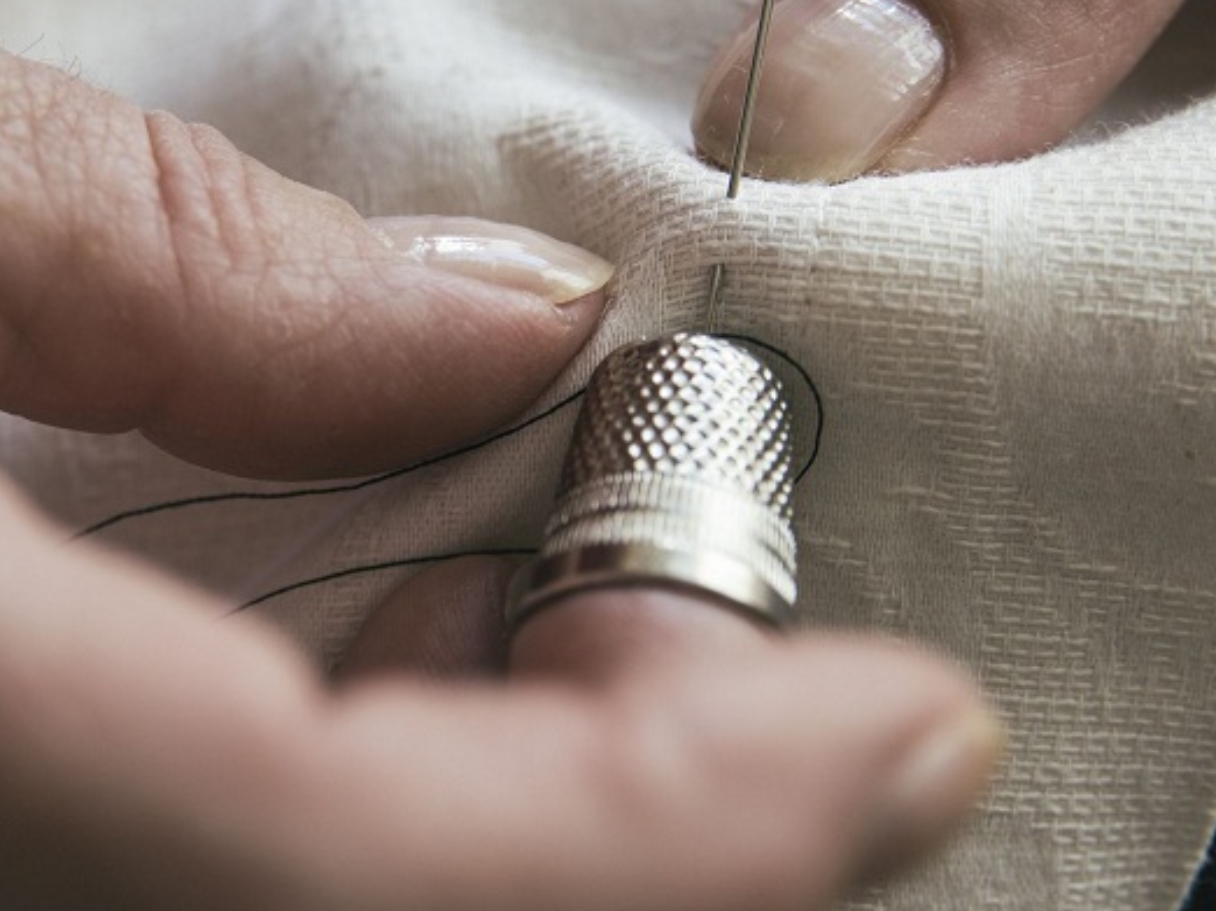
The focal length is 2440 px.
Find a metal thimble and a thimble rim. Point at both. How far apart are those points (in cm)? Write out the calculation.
Metal thimble: at (674, 483), depth ≈ 15.2 cm
Thimble rim: at (644, 576), depth ≈ 14.7 cm
Gap across the image ≈ 0.6 cm
Depth gap = 15.2 - 14.7 = 0.5 cm
Straight-line distance = sqrt(gap across the image^2 + depth gap^2) = sqrt(0.6^2 + 0.5^2) = 0.8 cm
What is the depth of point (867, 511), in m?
0.165
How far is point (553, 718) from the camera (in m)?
0.136
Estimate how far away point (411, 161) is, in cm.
18.7
